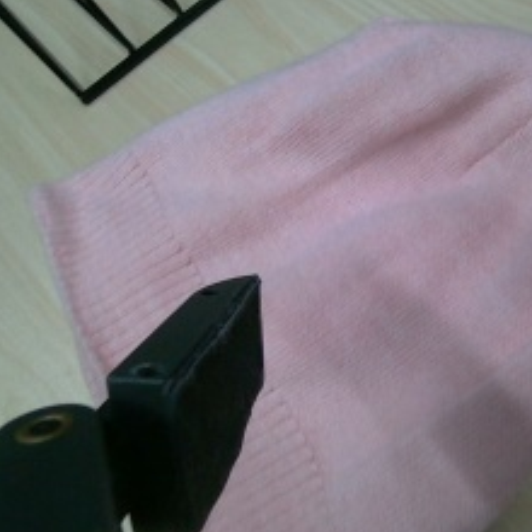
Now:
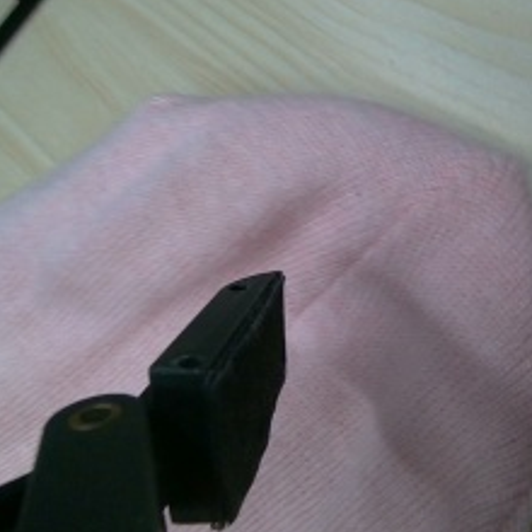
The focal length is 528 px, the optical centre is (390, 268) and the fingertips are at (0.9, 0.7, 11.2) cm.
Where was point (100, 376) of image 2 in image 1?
[303, 208]
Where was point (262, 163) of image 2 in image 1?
[467, 56]
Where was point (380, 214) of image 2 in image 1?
out of view
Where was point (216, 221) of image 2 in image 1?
[432, 88]
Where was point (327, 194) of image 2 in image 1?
[510, 79]
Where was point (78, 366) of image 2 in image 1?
[290, 196]
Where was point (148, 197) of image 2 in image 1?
[382, 70]
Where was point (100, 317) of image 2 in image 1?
[318, 159]
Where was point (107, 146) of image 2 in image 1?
[349, 42]
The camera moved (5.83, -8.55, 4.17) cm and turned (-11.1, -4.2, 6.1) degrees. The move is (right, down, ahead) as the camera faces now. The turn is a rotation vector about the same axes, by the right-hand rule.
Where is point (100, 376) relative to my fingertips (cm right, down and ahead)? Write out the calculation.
Match in image 1: (303, 208)
Lens distortion: small
With the camera's turn undone = (303, 208) rotated by (11.1, 4.2, -6.1) degrees = (328, 110)
Shift in y = 110 - 376 = -266 px
Pixels from centre = 110 - 268 = -158 px
Depth = (focal length * move down - pixels from centre * move ahead) / shift = (528 * (-8.55) - (-158) * 4.17) / (-266) = (-4514.4 - (-658.86)) / (-266) = -3855.54 / (-266) = 14.5 cm
Right of the camera = (x - centre x) * depth / focal length = (100 - 390) * 14.5 / 528 = -8.0 cm
Down from the camera = (y - centre y) * depth / focal length = (376 - 268) * 14.5 / 528 = 3.0 cm
Offset = (right, down, depth) - fingertips = (-8.0, 3.0, 14.5) - (0.9, 0.7, 11.2) = (-8.9, 2.3, 3.3) cm
Between the fingers? no
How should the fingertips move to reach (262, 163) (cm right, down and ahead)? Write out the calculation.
Match in image 1: (467, 56)
Lens distortion: small
With the camera's turn undone = (467, 56) rotated by (11.1, 4.2, -6.1) degrees = (486, -89)
Shift in y = -89 - 163 = -252 px
Pixels from centre = -89 - 268 = -357 px
Depth = (focal length * move down - pixels from centre * move ahead) / shift = (528 * (-8.55) - (-357) * 4.17) / (-252) = (-4514.4 - (-1488.69)) / (-252) = -3025.71 / (-252) = 12.0 cm
Right of the camera = (x - centre x) * depth / focal length = (262 - 390) * 12.0 / 528 = -2.9 cm
Down from the camera = (y - centre y) * depth / focal length = (163 - 268) * 12.0 / 528 = -2.4 cm
Offset = (right, down, depth) - fingertips = (-2.9, -2.4, 12.0) - (0.9, 0.7, 11.2) = (-3.8, -3.1, 0.8) cm
Between the fingers? no
